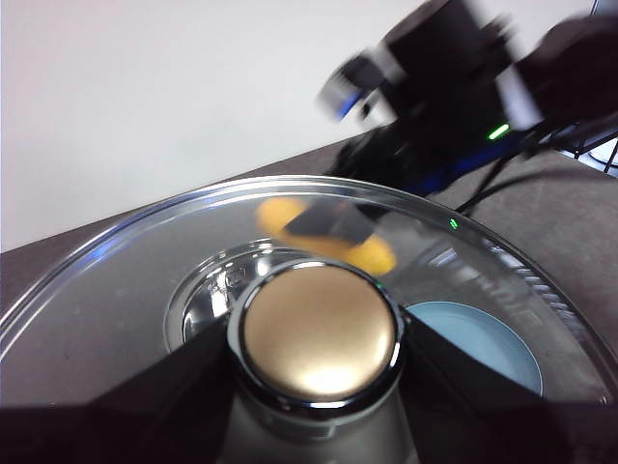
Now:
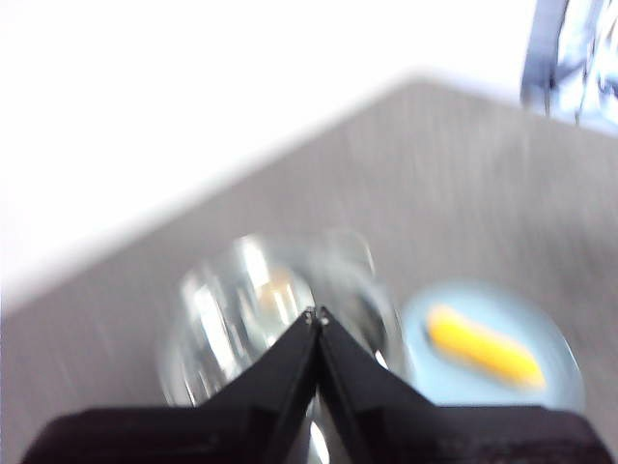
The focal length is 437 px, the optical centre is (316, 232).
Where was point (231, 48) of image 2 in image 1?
[278, 43]
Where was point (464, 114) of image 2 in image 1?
hidden
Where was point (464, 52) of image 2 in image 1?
hidden
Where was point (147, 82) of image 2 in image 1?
[196, 62]
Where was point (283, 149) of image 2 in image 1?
[311, 145]
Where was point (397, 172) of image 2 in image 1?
hidden
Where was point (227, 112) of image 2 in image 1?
[264, 102]
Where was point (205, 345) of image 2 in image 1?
[207, 300]
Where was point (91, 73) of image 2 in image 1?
[148, 45]
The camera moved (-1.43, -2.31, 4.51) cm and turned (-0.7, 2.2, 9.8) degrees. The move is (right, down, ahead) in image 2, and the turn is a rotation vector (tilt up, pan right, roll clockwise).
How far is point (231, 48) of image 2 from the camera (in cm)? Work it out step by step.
Same point in image 1: (278, 43)
Lens distortion: small
Without the rotation = (278, 43) rotated by (0.7, -2.2, -9.8) degrees = (228, 46)
Shift in x = 228 − 231 = -3 px, too small to triangulate
Depth by eye ≈ 81.6 cm
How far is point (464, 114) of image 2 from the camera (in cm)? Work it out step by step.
Same point in image 1: hidden, so can't triangulate
Depth by eye ≈ 102.9 cm
